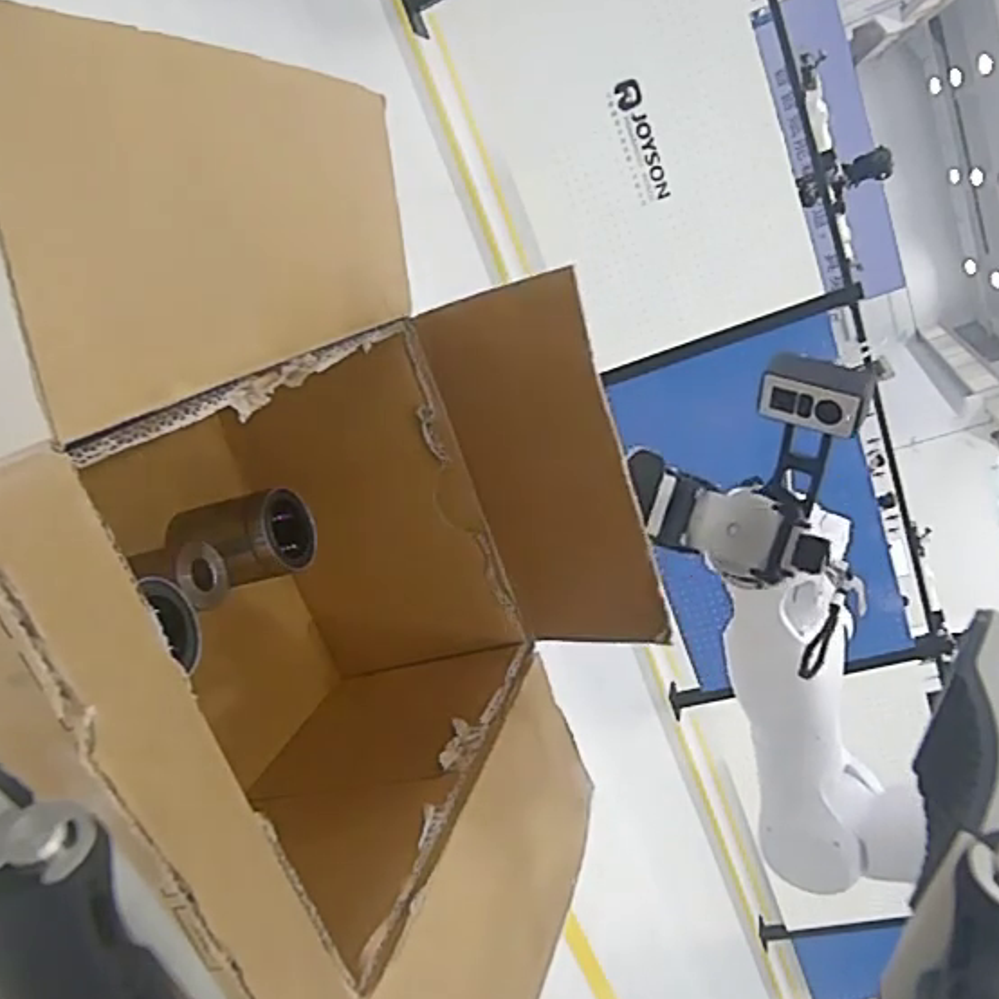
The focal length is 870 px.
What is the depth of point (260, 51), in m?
1.968
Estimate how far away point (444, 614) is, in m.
0.588
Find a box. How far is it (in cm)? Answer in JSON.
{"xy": [354, 810], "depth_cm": 45.7}
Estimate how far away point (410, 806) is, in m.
0.442
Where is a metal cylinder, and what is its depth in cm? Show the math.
Location: (249, 538)
Opposite edges: (171, 567), (310, 521)
Apparent span = √((310 - 171)² + (567 - 521)²) = 146 px
Real span ≈ 8.4 cm
Depth = focal length × real span / apparent span = 870 × 8.4 / 146 = 50.1 cm
